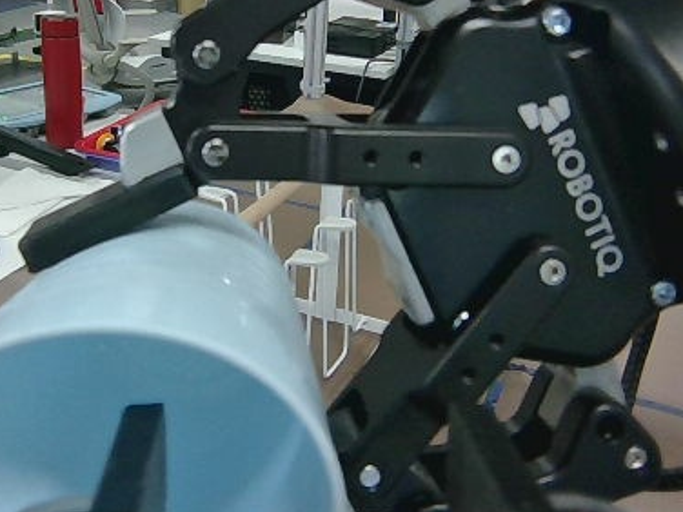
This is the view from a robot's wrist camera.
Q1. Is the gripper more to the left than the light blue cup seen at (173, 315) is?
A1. No.

